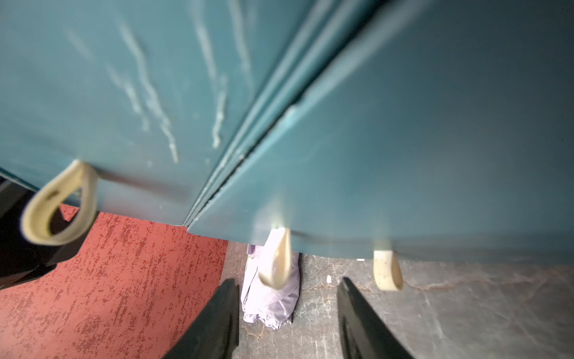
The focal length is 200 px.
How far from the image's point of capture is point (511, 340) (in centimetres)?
9.8

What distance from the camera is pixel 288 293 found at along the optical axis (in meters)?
0.234

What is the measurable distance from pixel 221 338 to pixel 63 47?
3.53 inches

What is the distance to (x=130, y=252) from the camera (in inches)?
21.42

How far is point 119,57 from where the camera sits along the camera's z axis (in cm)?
3.0

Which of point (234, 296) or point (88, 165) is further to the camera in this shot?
point (234, 296)

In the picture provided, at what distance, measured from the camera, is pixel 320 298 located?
21.6 cm

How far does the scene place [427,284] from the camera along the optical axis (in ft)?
0.441

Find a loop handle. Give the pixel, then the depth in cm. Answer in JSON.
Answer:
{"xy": [276, 264], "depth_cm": 8.8}

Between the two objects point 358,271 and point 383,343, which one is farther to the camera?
point 358,271

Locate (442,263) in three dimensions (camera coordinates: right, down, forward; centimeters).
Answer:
(10.4, 5.3, 13.0)

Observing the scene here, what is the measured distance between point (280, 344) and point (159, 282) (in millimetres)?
457

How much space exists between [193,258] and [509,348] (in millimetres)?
659

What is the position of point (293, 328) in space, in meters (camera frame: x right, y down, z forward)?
(0.012, 0.172, 0.243)

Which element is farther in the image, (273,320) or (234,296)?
(273,320)

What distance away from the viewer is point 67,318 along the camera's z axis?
457 mm

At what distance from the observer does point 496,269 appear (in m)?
0.109

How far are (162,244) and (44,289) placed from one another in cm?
23.4
